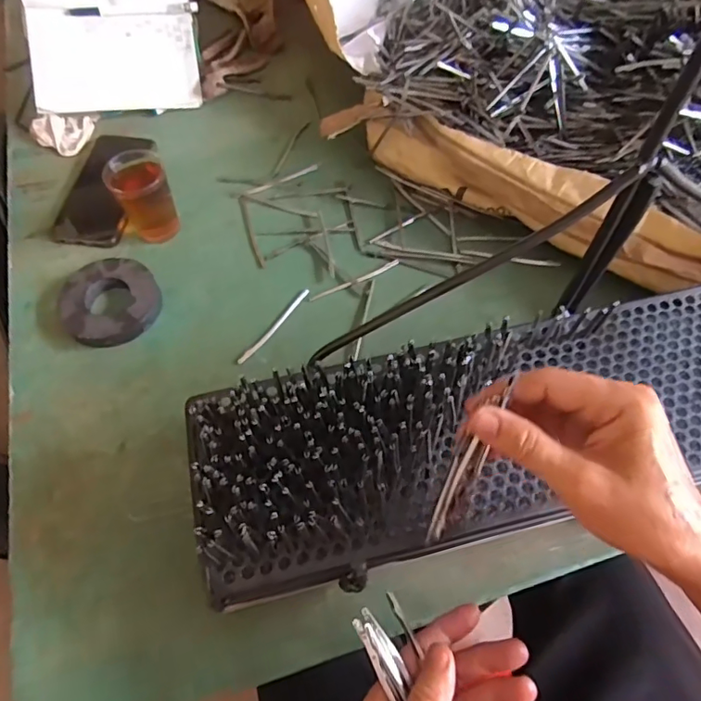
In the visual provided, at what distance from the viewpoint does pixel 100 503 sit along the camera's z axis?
435mm

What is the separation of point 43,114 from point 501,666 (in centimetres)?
74.7

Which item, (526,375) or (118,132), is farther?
(118,132)

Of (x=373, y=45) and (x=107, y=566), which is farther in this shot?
(x=373, y=45)

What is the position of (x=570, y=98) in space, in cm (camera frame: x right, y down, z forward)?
(22.3, -25.4, 52.3)

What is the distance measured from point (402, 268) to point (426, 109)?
16.7 cm

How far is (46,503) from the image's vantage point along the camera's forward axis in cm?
43.2

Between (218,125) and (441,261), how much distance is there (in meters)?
0.34

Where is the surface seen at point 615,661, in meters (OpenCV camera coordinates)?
(0.216, 0.254, 0.422)

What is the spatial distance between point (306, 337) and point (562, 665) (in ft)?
1.18

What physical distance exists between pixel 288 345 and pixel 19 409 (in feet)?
0.83

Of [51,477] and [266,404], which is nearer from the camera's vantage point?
[266,404]

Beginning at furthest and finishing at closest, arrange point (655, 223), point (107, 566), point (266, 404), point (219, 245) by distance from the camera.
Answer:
point (219, 245) → point (655, 223) → point (107, 566) → point (266, 404)

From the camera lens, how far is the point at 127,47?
2.200 ft

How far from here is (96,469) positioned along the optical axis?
45.0cm

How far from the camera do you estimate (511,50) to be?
20.67 inches

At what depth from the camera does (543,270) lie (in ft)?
1.77

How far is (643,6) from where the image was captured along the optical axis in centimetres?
51.8

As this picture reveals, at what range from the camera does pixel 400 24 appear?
63.7cm

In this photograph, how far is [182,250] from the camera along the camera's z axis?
0.56 m

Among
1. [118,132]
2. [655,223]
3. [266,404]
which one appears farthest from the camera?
[118,132]

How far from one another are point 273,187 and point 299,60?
0.24m

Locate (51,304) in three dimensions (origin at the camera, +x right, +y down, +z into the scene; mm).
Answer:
(-300, -46, 518)
